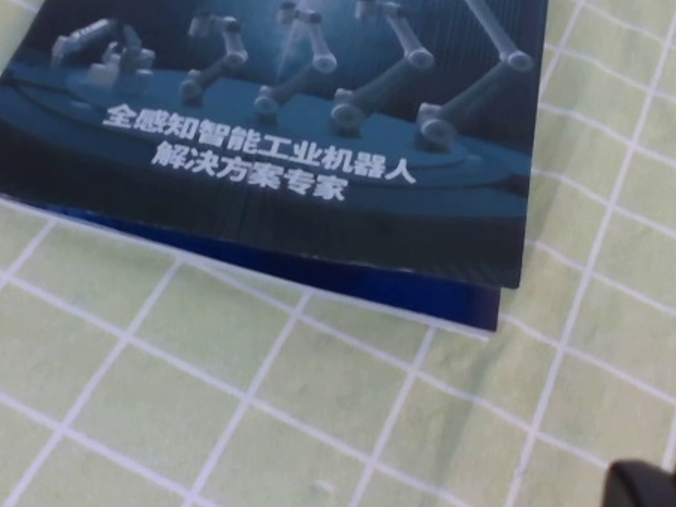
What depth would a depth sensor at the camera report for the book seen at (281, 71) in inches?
approx. 15 inches
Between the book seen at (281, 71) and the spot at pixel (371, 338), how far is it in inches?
approx. 5 inches
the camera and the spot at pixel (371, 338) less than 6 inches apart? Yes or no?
no
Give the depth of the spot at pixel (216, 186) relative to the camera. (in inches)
approx. 14 inches
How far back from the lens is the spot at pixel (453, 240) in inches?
approx. 14 inches
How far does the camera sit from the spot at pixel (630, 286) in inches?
approx. 15 inches
